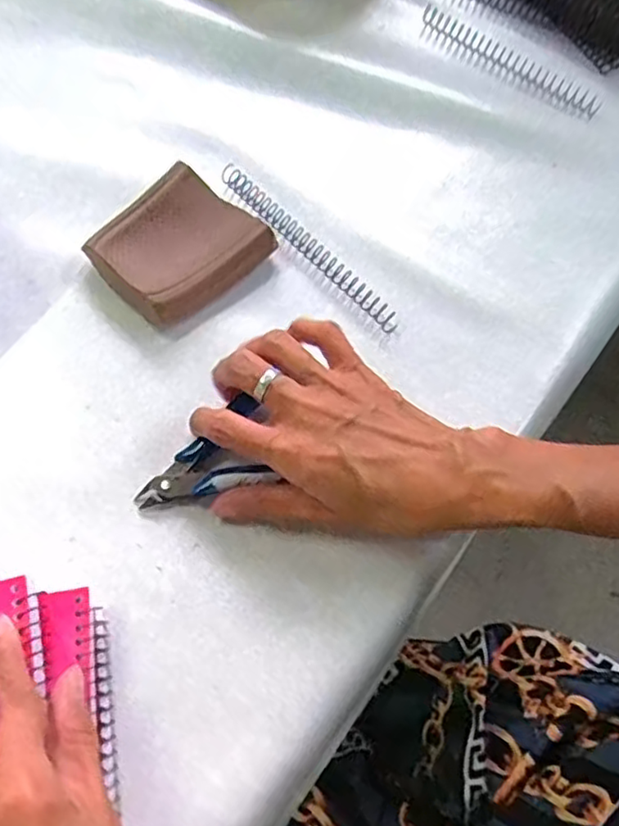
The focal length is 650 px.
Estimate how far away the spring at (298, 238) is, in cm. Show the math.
Edge pixels: (222, 169), (397, 327)
True size ≈ 14.7 cm
Size in pixels = √((397 − 222)² + (327 − 169)²) = 236 px
Depth = focal length × true size ÷ size in pixels = 650 × 14.7 ÷ 236 = 40.5 cm
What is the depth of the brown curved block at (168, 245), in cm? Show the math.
Edge pixels: (132, 308), (244, 210)
True size ≈ 9.1 cm
Size in pixels = √((244 − 132)² + (308 − 210)²) = 149 px
Depth = focal length × true size ÷ size in pixels = 650 × 9.1 ÷ 149 = 39.7 cm
